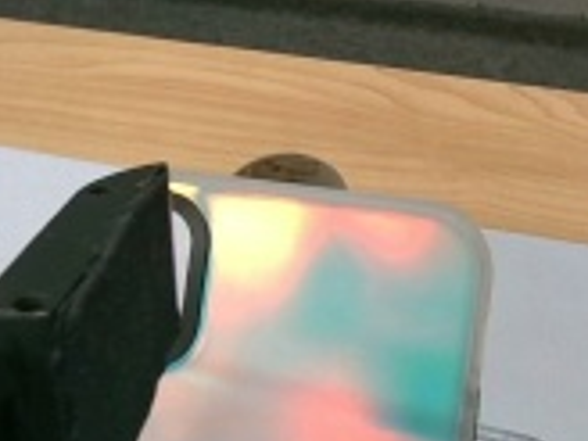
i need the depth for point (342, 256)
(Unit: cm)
14 centimetres or so.
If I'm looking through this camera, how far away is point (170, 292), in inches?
I'd estimate 4 inches.
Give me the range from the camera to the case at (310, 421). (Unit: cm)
It's 14 centimetres away.
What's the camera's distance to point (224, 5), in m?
That's 1.39 metres.
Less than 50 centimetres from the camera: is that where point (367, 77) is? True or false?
True
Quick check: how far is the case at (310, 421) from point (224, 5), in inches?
I get 52 inches.
